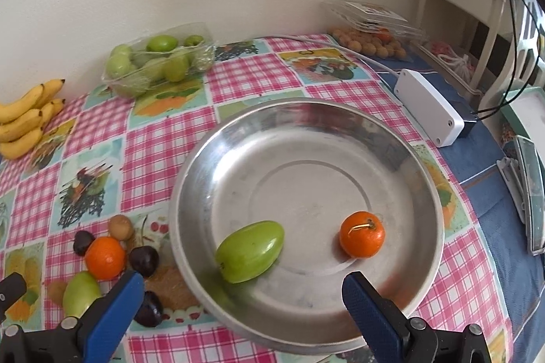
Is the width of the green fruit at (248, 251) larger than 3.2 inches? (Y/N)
N
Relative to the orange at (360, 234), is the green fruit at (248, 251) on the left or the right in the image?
left
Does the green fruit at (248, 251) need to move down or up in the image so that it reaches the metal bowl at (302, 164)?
up
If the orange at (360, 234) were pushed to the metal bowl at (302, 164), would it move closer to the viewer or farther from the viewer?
farther
